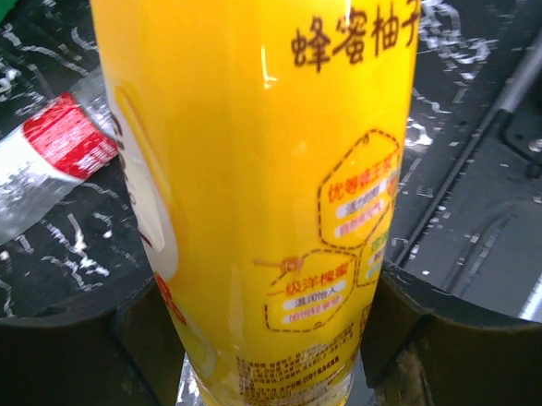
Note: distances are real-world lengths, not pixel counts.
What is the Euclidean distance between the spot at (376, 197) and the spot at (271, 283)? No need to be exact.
1 inch
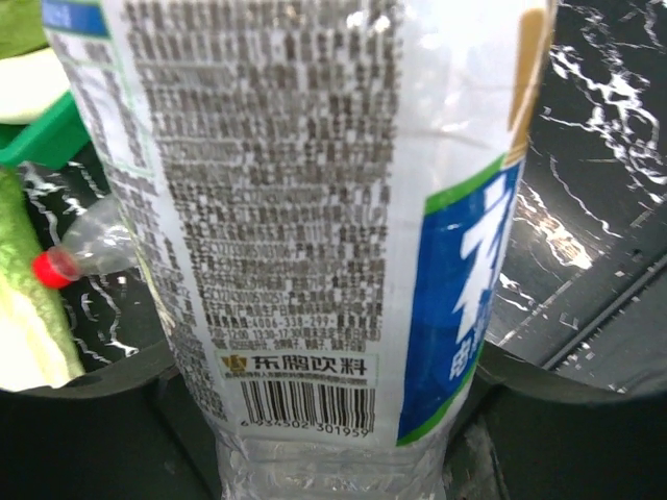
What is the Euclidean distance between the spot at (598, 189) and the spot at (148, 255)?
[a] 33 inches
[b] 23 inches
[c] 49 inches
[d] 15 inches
d
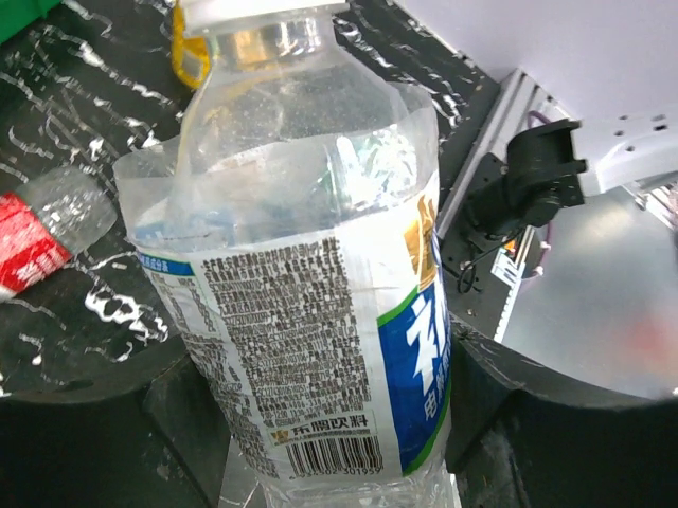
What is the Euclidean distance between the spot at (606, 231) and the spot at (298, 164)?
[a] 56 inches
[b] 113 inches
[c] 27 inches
c
